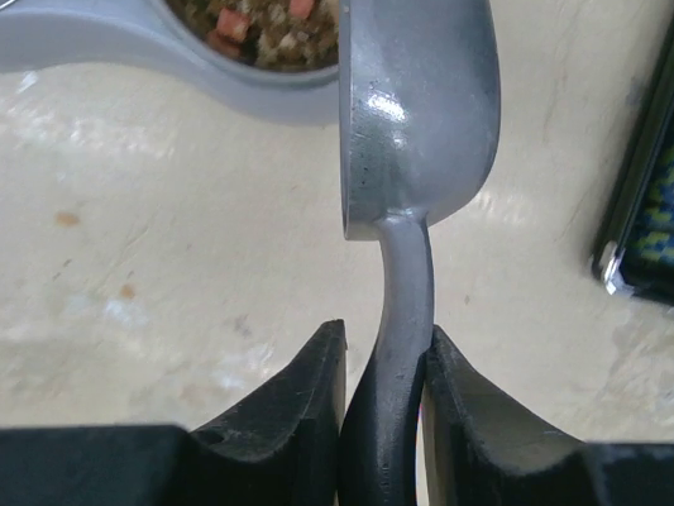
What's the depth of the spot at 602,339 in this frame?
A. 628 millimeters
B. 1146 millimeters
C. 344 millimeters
C
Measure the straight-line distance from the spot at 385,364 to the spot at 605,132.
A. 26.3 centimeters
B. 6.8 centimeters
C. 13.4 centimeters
A
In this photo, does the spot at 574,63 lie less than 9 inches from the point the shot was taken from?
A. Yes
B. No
B
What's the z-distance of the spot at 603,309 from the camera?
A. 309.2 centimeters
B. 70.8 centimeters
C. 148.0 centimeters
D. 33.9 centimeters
D
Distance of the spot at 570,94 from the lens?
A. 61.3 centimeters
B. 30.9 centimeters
B
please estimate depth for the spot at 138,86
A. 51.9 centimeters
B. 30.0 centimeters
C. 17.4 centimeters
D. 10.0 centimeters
B
